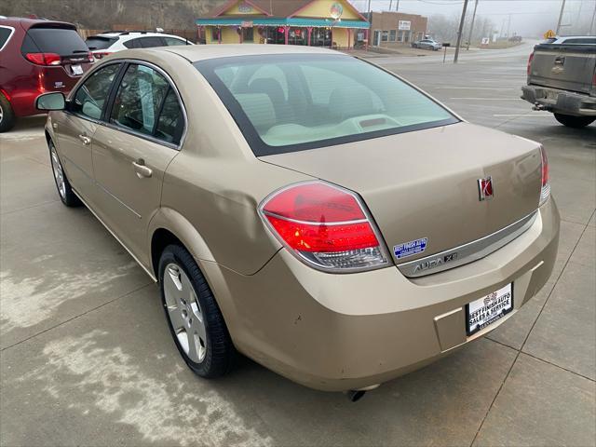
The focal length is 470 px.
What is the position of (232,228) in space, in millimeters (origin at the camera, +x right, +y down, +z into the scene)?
(-257, 20, 1851)

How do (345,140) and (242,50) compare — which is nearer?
(345,140)

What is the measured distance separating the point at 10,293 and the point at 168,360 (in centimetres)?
144

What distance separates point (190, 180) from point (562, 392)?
2.05m

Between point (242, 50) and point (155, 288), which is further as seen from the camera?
point (155, 288)

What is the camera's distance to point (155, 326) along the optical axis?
9.41ft

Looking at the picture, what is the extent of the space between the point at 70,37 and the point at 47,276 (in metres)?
6.89

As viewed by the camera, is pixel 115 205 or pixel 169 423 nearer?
pixel 169 423

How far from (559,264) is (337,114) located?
2.27 metres

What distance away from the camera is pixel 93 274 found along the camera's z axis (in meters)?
3.47

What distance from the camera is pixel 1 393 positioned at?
2322 mm

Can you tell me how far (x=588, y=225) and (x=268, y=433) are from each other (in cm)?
364

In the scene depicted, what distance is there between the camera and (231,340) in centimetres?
215

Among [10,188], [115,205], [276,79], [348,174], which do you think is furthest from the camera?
[10,188]

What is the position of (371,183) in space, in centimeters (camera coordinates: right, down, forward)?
(27, -14, 172)

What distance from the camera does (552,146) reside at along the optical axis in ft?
24.1

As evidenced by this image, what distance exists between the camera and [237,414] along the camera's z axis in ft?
7.17

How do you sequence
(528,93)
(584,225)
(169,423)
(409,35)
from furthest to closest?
(409,35) → (528,93) → (584,225) → (169,423)

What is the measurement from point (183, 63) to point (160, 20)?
230ft

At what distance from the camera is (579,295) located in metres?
3.12

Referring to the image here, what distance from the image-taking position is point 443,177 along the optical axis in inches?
71.9

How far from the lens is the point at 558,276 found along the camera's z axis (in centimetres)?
338

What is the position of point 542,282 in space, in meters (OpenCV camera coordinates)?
(1.17, 0.28, 2.26)
